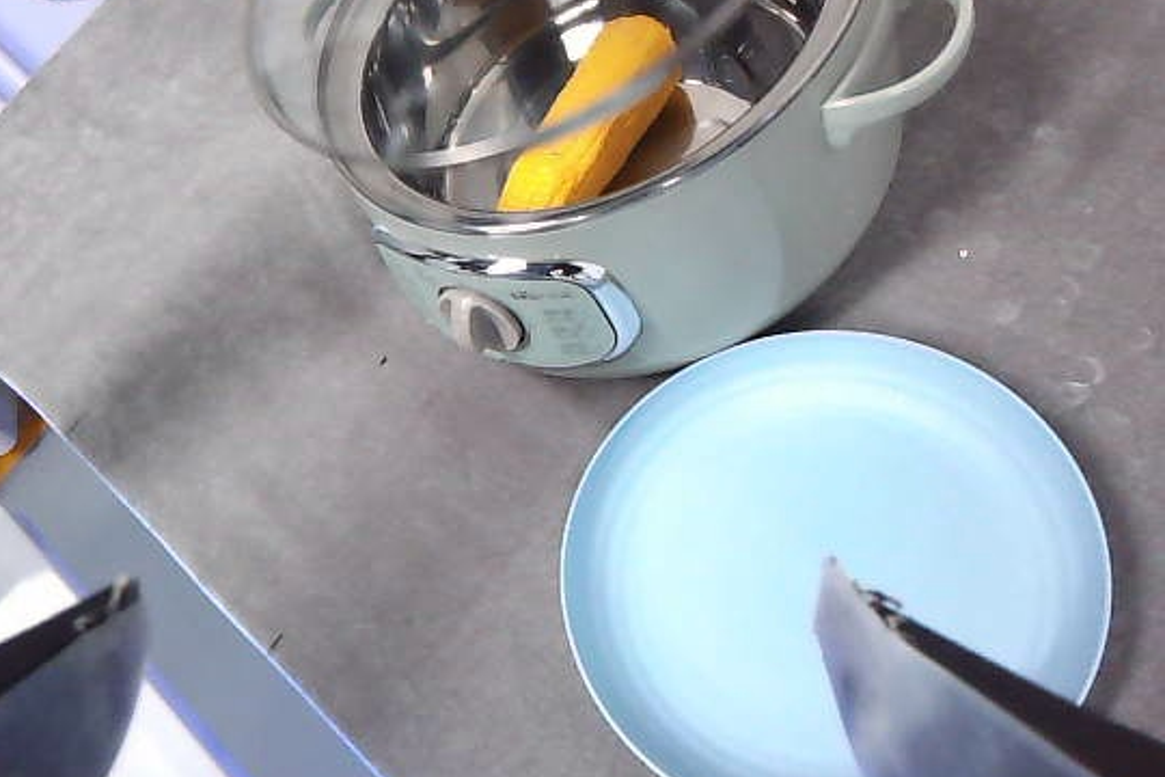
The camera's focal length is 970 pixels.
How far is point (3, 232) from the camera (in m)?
0.71
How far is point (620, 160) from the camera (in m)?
0.45
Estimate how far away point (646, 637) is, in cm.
40.4
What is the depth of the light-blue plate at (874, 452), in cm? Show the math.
Physical size ≈ 20.0 cm
Opposite edges: (608, 720), (1045, 423)
Size in pixels = √((1045 − 608)² + (720 − 423)²) = 528 px
Distance from the camera = focal length × physical size ÷ size in pixels = 970 × 20.0 ÷ 528 = 36.7 cm
